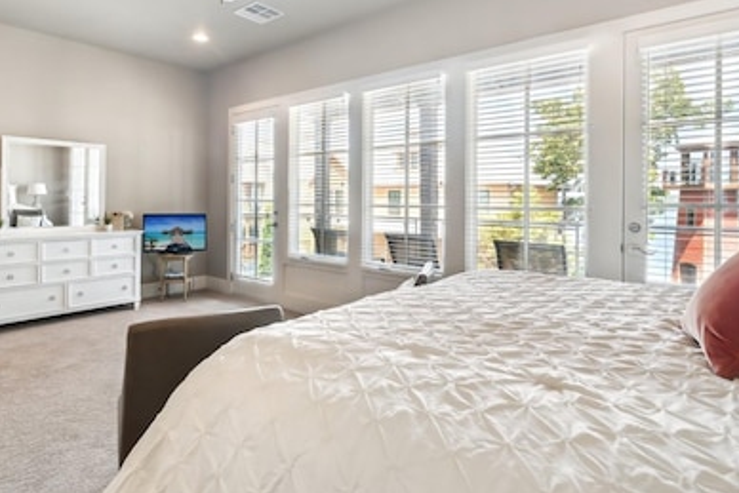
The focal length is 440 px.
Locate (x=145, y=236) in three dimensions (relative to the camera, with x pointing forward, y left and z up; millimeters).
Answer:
(4938, 2681, 132)

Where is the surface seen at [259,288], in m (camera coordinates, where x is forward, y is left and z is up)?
(5.21, 1.35, -0.47)

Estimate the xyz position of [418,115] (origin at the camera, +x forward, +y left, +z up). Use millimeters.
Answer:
(3836, -392, 1174)

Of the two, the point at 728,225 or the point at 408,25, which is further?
the point at 408,25

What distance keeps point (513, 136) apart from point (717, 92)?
1.13 m

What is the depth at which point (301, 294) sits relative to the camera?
480cm

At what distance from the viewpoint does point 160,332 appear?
147 cm

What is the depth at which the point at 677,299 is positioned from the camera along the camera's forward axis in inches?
81.7

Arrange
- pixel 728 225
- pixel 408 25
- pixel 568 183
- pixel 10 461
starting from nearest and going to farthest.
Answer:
pixel 10 461 < pixel 728 225 < pixel 568 183 < pixel 408 25

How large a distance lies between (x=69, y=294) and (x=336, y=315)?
3.80m

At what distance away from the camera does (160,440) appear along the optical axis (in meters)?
1.11

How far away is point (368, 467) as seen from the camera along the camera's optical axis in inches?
33.8

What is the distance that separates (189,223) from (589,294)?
4.52 m

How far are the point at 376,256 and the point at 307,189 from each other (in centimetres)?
113

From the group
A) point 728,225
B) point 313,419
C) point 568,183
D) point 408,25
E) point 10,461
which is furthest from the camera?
point 408,25

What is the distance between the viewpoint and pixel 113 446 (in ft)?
6.96

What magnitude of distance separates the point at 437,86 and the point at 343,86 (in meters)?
0.99

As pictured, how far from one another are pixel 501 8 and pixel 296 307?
11.2 ft

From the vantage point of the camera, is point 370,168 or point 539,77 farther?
point 370,168

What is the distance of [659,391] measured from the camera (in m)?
1.10

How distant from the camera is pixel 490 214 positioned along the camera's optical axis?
3.53m

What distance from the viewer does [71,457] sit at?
200cm

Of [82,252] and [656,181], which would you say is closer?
[656,181]
